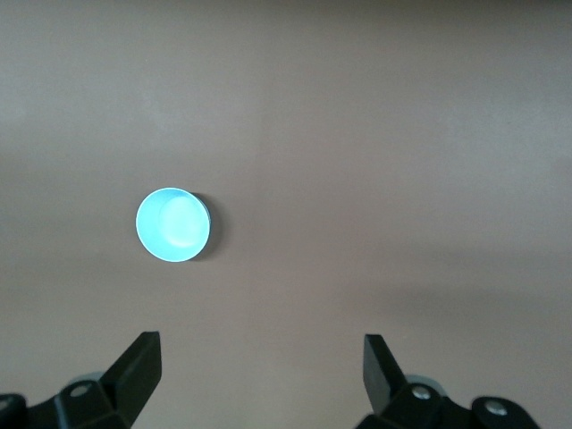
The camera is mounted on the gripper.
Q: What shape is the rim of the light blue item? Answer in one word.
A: Round
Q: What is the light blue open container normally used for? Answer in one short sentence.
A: It is normally used for holding food or drink.
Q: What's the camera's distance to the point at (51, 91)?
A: 57.1 centimeters, roughly.
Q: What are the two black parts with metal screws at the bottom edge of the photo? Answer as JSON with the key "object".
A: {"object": "gripper fingers"}
